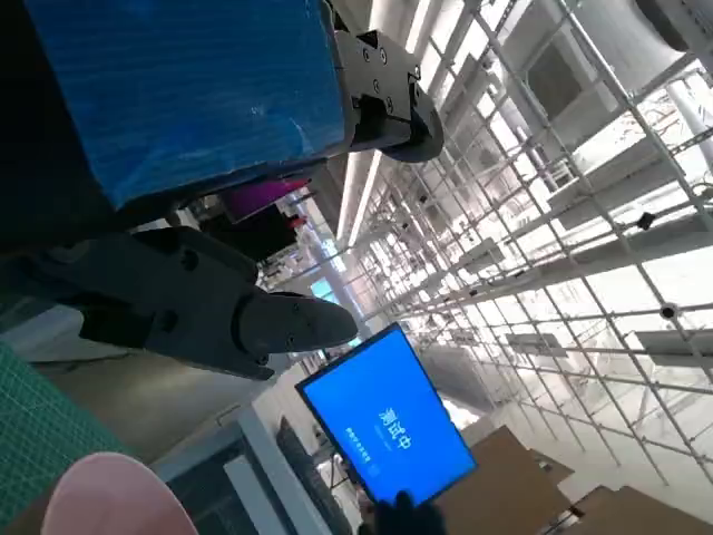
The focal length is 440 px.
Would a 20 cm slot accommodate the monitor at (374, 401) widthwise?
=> No
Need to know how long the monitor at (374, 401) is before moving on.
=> About 44.9 cm
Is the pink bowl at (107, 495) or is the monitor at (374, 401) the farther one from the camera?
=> The monitor
